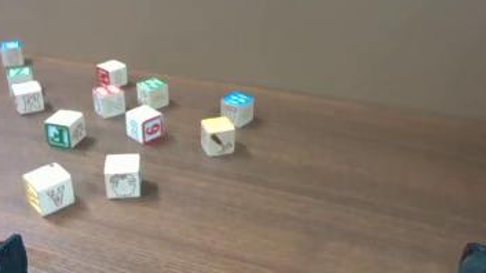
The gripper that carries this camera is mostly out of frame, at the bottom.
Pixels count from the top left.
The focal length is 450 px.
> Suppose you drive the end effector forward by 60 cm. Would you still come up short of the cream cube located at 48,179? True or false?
false
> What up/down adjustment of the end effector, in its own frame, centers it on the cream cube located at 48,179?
In the tool frame, the vertical correction needed to align with the cream cube located at 48,179 is 15.0 cm down.
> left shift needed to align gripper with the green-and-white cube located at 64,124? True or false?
true
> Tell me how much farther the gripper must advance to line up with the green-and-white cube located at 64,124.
Looking down the gripper's axis, the fingertips are behind the green-and-white cube located at 64,124 by 34.9 cm.
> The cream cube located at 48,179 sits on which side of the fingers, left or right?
Relative to the end effector, the cream cube located at 48,179 falls on the left.
